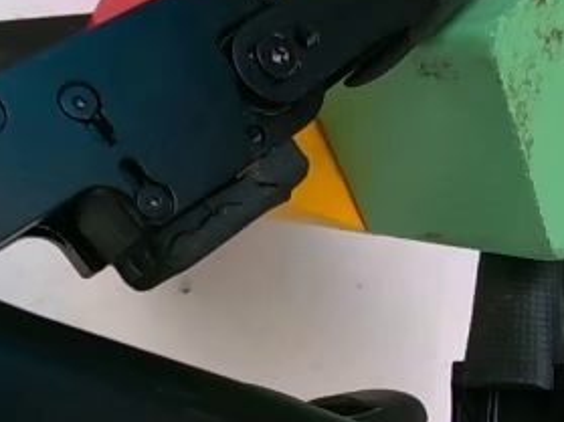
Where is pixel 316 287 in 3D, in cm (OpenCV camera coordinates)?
(1.3, 2.9, 29.7)

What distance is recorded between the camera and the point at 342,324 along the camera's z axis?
30.6 centimetres

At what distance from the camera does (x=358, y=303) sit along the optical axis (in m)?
0.310

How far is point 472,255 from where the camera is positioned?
1.126 feet

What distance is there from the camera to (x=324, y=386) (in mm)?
304

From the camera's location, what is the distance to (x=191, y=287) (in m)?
0.268

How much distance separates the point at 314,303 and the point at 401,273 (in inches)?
1.73

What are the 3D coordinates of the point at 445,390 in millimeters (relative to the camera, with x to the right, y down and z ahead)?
(72, 79, 341)

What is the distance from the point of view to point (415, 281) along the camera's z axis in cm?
32.6

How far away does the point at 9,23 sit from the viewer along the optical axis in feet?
0.761

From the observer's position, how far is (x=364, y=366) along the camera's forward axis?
0.314 meters

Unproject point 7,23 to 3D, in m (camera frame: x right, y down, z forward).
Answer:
(-0.074, -0.051, 0.232)

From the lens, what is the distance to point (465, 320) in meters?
0.345
